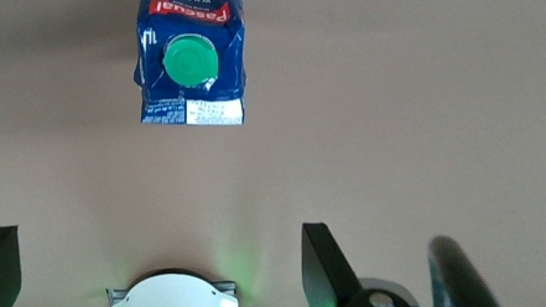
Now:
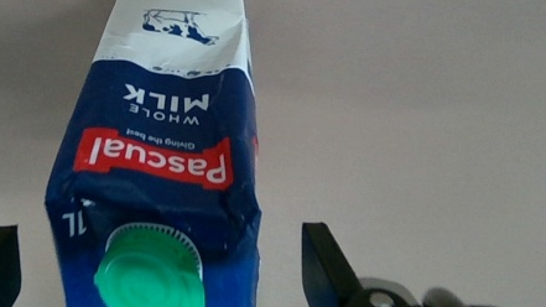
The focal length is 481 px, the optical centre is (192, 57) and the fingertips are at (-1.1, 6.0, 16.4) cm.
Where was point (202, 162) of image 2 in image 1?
[213, 14]
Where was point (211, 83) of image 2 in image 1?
out of view
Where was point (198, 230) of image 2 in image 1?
[214, 36]
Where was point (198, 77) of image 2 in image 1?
out of view
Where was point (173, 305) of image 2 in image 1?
[202, 69]
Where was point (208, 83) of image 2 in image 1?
out of view
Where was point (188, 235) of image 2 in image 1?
[209, 38]
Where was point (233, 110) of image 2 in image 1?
out of view
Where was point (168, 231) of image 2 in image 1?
[198, 37]
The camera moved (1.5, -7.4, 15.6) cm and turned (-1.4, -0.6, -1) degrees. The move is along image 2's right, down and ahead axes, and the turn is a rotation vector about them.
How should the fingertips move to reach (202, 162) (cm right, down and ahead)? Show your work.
Match in image 1: (213, 14)
Lens distortion: small
Corrected for the turn = (213, 14) rotated by (1.4, 0.6, 1) degrees = (219, 3)
Parallax in y = 3 − 162 = -159 px
Pixels from centre = 3 − 57 = -54 px
Depth = (focal length × move down − pixels from centre × move ahead) / parallax = (481 × (-7.4) − (-54) × 15.6) / (-159) = (-3559.4 − (-842.4)) / (-159) = -2717 / (-159) = 17.1 cm
Right of the camera = (x − centre x) × depth / focal length = (202 − 192) × 17.1 / 481 = 0.4 cm
Down from the camera = (y − centre y) × depth / focal length = (162 − 57) × 17.1 / 481 = 3.7 cm
From the fingertips = (right, down, depth) − fingertips = (0.4, 3.7, 17.1) − (-1.1, 6.0, 16.4) = (1.5, -2.3, 0.7) cm
Would closing now pinch that exact spot? no
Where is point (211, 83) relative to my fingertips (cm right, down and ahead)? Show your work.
Match in image 1: out of view, so can't triangulate
Estimated depth ≈ 20.5 cm
Right of the camera = (x − centre x) × depth / focal length = (211 − 192) × 20.5 / 481 = 0.8 cm
Down from the camera = (y − centre y) × depth / focal length = (83 − 57) × 20.5 / 481 = 1.1 cm
From the fingertips = (right, down, depth) − fingertips = (0.8, 1.1, 20.5) − (-1.1, 6.0, 16.4) = (1.9, -4.9, 4.1) cm
Would closing now pinch that exact spot? no
